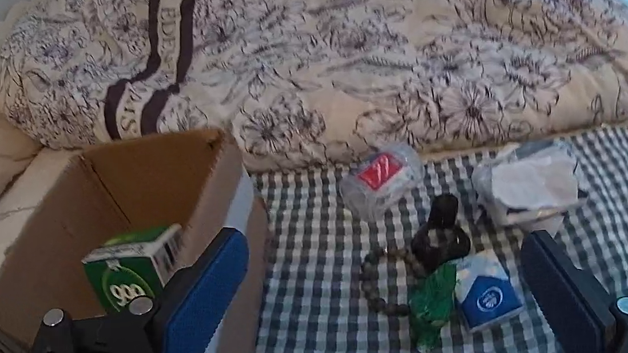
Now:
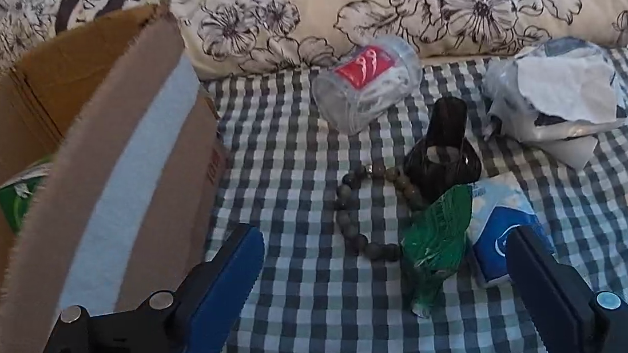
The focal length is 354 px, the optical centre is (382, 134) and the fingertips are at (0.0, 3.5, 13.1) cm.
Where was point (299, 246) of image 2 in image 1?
[334, 307]
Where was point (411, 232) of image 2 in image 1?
[415, 295]
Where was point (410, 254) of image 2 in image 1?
[415, 310]
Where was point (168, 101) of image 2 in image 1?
[237, 206]
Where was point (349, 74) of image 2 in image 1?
[367, 178]
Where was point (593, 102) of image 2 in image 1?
[557, 190]
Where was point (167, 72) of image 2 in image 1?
[235, 185]
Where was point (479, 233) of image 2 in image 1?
[465, 294]
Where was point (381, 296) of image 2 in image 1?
[395, 340]
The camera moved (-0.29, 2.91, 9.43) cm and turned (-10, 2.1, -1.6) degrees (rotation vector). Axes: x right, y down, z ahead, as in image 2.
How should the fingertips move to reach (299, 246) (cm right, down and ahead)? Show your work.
In image 1: (334, 307)
Lens distortion: too large to triangulate
Depth ≈ 23.7 cm
Right of the camera ≈ -5.9 cm
Down from the camera ≈ 8.0 cm
Offset = (right, down, depth) - fingertips = (-5.9, 8.0, 23.7) - (0.0, 3.5, 13.1) = (-5.9, 4.5, 10.6) cm
Between the fingers? no
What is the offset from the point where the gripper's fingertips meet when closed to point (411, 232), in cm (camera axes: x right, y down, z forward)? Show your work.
In image 1: (415, 295)
Lens distortion: too large to triangulate
Depth ≈ 20.7 cm
Right of the camera ≈ 1.7 cm
Down from the camera ≈ 5.9 cm
Offset = (right, down, depth) - fingertips = (1.7, 5.9, 20.7) - (0.0, 3.5, 13.1) = (1.7, 2.4, 7.6) cm
Between the fingers? no
